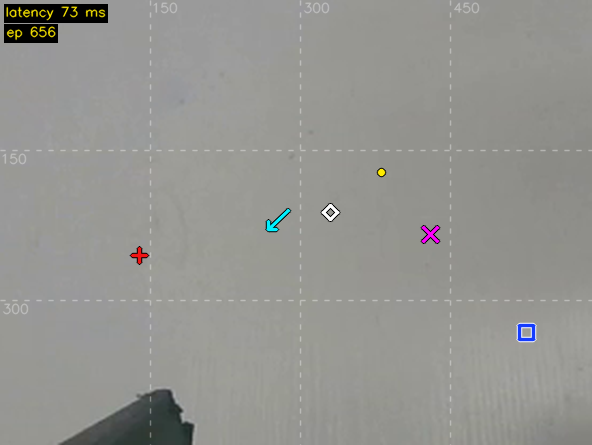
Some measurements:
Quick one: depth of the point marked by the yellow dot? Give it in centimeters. 43.6
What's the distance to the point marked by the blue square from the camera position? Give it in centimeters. 38.8
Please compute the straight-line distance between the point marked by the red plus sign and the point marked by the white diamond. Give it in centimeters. 11.2
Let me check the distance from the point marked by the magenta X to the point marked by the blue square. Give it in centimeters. 7.0
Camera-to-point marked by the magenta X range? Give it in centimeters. 41.8
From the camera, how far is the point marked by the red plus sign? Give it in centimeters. 48.0
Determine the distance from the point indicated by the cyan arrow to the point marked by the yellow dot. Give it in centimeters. 6.8
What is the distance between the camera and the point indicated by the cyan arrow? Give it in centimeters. 45.3
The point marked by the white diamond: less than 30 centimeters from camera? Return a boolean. false
